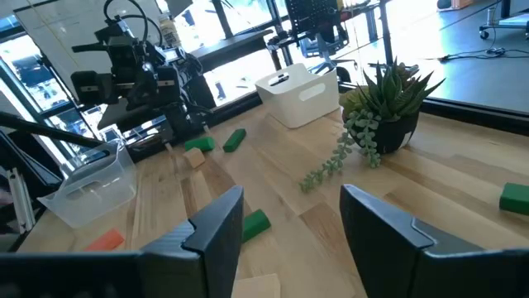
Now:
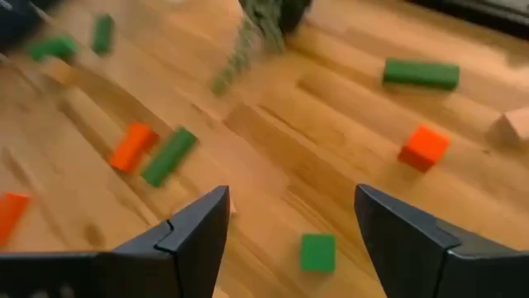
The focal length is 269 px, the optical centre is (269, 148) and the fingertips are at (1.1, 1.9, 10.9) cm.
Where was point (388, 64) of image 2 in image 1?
[506, 187]
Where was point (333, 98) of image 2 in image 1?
[425, 211]
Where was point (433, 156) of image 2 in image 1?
out of view
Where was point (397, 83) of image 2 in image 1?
[521, 214]
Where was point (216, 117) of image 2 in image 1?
[295, 211]
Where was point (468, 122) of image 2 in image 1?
out of view
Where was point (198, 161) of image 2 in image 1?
[263, 245]
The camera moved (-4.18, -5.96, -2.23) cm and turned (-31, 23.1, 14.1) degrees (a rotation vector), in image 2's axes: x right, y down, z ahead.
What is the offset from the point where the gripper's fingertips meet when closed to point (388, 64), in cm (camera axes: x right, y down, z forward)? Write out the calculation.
Same point in image 1: (506, 187)
Lens distortion: small
Without the rotation = (506, 187) rotated by (31, -23.1, -14.1) degrees = (357, 1)
Shift in y = 1 − 64 = -63 px
Pixels from centre = 1 − 148 = -147 px
Depth = (focal length × move down − pixels from centre × move ahead) / shift = (269 × (-5.96) − (-147) × (-2.23)) / (-63) = (-1603.24 − 327.81) / (-63) = -1931.05 / (-63) = 30.7 cm
Right of the camera ≈ 13.7 cm
Down from the camera ≈ -9.7 cm
From the fingertips = (right, down, depth) − fingertips = (13.7, -9.7, 30.7) − (1.1, 1.9, 10.9) = (12.6, -11.6, 19.8) cm
If I closed now, would that point be between the fingertips? no
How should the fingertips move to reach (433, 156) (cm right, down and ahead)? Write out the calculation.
Same point in image 1: out of view, so can't triangulate
Depth ≈ 24.4 cm
Right of the camera = (x − centre x) × depth / focal length = (433 − 269) × 24.4 / 269 = 14.9 cm
Down from the camera = (y − centre y) × depth / focal length = (156 − 148) × 24.4 / 269 = 0.7 cm
From the fingertips = (right, down, depth) − fingertips = (14.9, 0.7, 24.4) − (1.1, 1.9, 10.9) = (13.8, -1.2, 13.5) cm
If I closed now, would that point be between the fingertips? no
